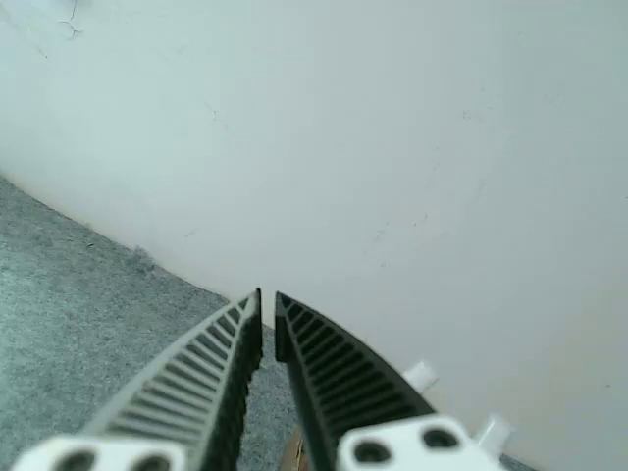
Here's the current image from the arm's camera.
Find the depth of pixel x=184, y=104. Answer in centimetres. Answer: 46.1
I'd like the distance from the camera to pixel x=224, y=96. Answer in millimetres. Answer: 445
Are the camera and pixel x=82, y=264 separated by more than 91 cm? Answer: no
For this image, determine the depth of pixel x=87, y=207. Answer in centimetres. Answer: 53.3
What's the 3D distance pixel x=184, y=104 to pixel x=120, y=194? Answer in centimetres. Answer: 13.8
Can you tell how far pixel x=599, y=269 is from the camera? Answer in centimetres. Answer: 40.6
